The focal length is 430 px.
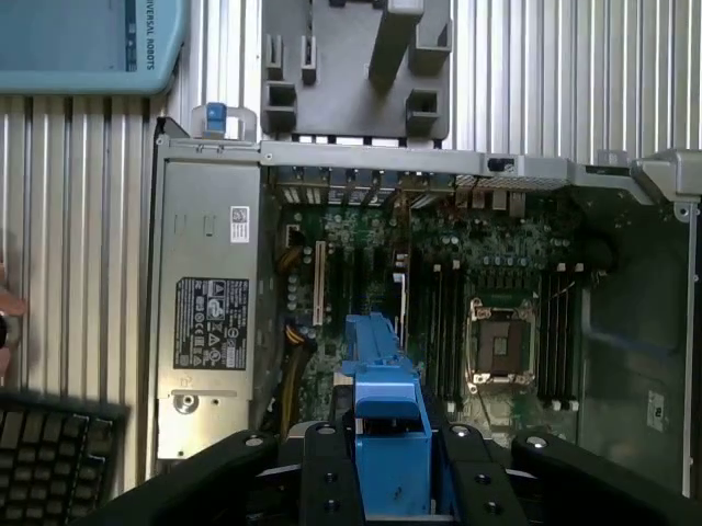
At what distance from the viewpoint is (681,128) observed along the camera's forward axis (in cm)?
50.1

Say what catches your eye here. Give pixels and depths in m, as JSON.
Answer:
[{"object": "motherboard", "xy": [439, 273], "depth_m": 0.444}, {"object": "keyboard", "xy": [51, 459], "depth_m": 0.423}, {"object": "grey tray", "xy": [358, 66], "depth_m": 0.470}, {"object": "power supply", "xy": [208, 317], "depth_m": 0.301}, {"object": "socket", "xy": [499, 345], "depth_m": 0.466}]

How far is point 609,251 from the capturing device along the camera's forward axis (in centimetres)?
42.6

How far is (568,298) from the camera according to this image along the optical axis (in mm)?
470

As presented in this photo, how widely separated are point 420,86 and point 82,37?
0.349 metres

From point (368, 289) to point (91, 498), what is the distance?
348 millimetres

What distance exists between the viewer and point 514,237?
0.469 meters

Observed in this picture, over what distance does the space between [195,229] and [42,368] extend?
305mm

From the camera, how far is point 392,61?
0.432 metres

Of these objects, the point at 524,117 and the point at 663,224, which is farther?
the point at 524,117

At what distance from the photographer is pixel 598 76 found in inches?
19.44

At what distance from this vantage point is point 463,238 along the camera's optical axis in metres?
0.464

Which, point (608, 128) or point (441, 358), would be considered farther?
point (608, 128)

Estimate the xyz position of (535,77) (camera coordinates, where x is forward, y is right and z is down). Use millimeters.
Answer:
(489, 212, -218)

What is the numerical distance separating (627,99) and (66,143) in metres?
0.634

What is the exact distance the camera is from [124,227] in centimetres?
46.3

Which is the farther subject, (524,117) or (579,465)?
(524,117)

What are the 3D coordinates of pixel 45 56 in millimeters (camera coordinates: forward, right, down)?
(423, -302, -210)
